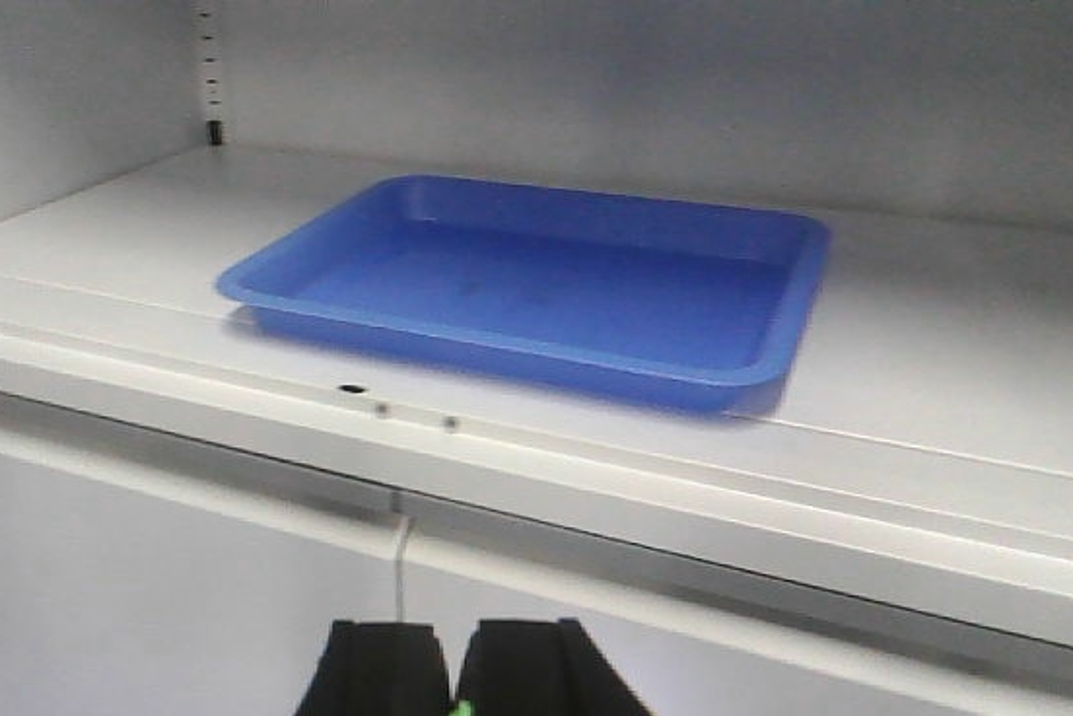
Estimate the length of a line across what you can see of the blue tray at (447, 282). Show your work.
Actual size: about 33.0 cm
Edge pixels: (240, 261), (806, 320)
Apparent size = sqrt((806 - 240)^2 + (320 - 261)^2) = 569 px
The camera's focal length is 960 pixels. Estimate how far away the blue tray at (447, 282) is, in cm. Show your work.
Depth = focal length * actual size / apparent size = 960 * 33.0 / 569 = 55.7 cm
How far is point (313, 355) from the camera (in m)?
0.543
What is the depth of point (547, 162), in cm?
83.2
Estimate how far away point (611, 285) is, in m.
0.618
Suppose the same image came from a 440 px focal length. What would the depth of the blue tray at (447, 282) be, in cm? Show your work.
Depth = focal length * actual size / apparent size = 440 * 33.0 / 569 = 25.5 cm
